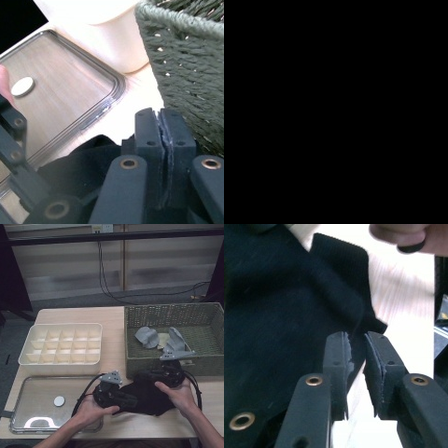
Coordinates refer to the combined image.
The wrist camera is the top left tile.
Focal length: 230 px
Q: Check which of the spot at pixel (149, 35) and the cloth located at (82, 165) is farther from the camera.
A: cloth located at (82, 165)
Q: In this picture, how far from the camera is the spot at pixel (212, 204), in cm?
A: 5.4
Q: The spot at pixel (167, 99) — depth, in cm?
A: 15.5
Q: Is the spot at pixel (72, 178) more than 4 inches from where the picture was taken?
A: yes
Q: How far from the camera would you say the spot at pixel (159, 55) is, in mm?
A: 124
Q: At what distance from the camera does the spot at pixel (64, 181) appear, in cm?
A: 20.0
